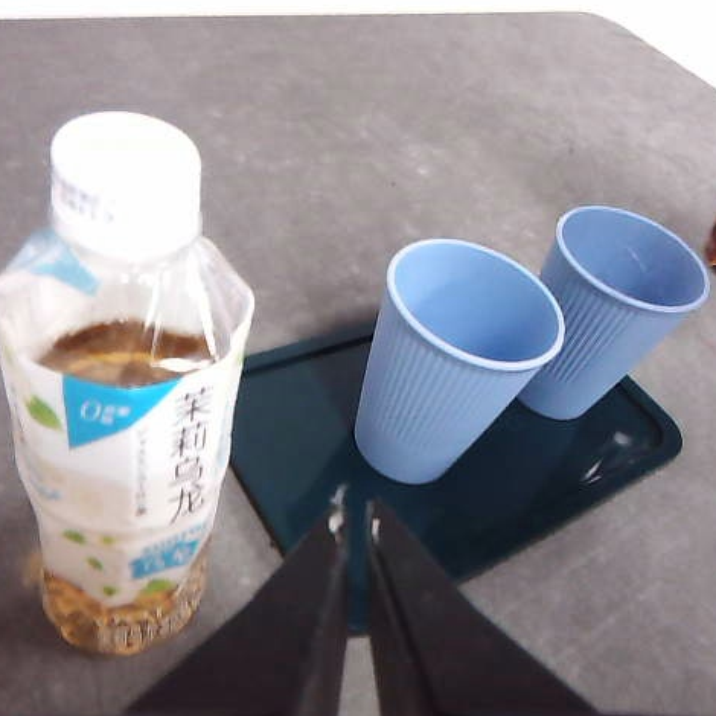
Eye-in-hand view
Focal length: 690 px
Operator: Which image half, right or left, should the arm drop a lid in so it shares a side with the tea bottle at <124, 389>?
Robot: Left.
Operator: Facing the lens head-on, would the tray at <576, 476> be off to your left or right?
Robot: Left.
